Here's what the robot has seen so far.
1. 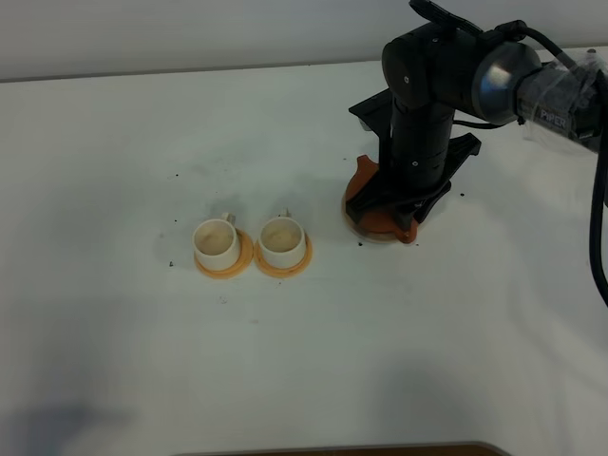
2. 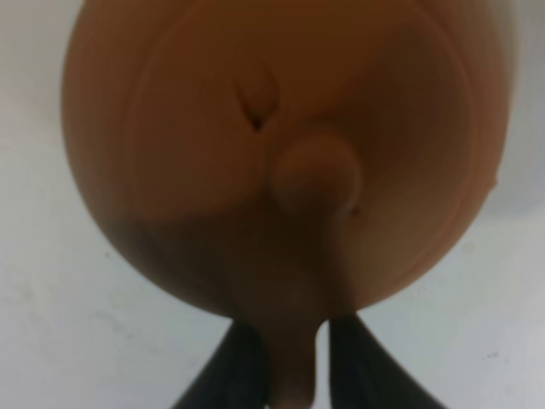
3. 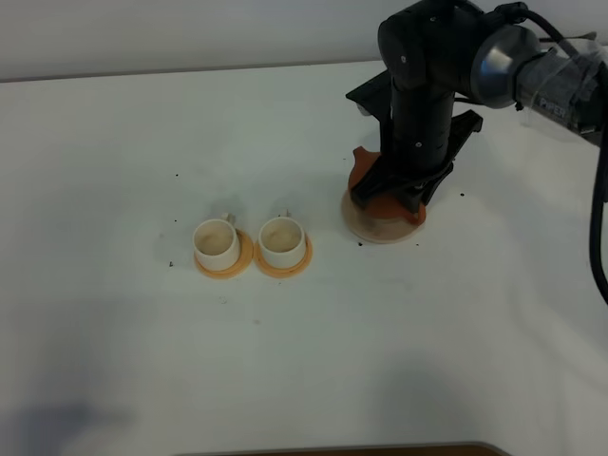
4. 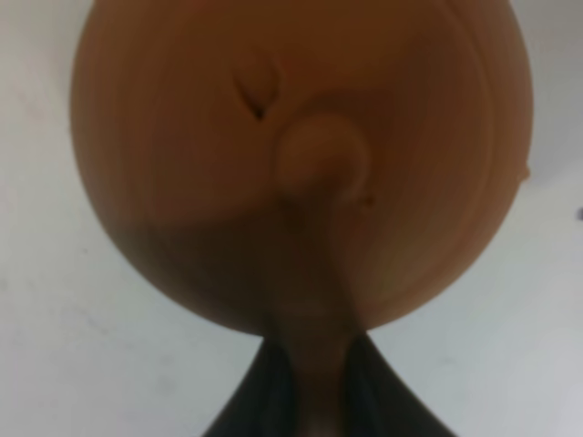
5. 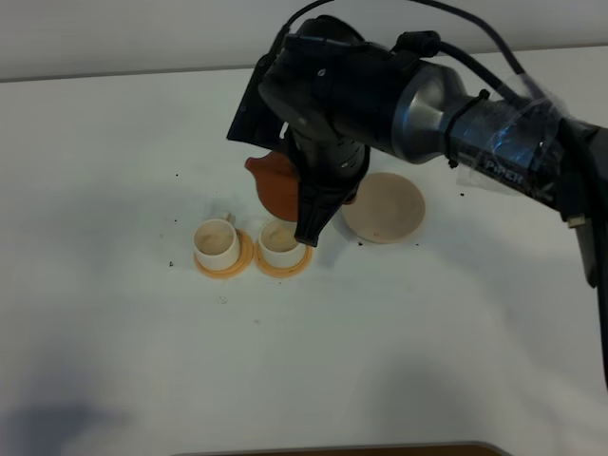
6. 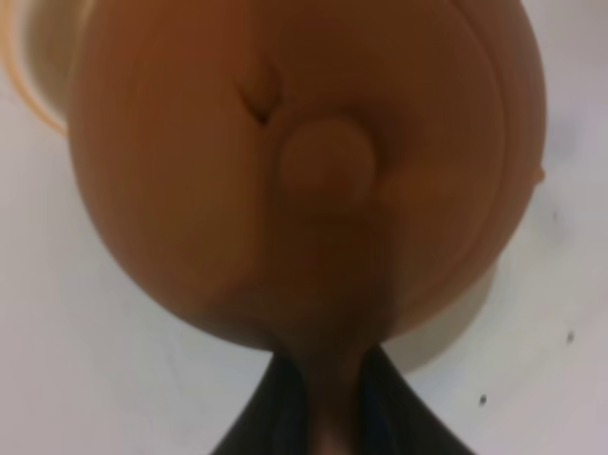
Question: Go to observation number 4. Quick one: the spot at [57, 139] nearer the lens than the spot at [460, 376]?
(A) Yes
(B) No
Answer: A

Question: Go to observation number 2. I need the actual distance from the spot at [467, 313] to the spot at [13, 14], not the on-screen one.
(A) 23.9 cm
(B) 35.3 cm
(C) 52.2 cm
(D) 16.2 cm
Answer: D

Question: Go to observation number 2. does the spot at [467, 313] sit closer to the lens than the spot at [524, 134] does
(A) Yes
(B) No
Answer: B

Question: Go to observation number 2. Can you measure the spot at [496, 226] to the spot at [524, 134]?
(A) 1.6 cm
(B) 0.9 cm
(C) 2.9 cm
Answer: C

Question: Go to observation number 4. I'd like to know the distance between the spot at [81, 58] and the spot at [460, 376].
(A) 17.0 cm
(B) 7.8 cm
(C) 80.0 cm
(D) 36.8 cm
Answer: A

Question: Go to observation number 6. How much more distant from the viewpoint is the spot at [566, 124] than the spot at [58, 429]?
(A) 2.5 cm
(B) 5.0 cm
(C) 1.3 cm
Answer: B

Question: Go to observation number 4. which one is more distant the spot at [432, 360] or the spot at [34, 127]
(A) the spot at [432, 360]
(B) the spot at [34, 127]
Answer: A

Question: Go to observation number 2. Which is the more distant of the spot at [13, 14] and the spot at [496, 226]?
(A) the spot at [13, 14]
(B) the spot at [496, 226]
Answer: B

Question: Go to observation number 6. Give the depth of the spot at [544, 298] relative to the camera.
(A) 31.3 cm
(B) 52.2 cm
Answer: A

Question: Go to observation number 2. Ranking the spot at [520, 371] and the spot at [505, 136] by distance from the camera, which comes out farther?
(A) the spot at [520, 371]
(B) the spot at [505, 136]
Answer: A

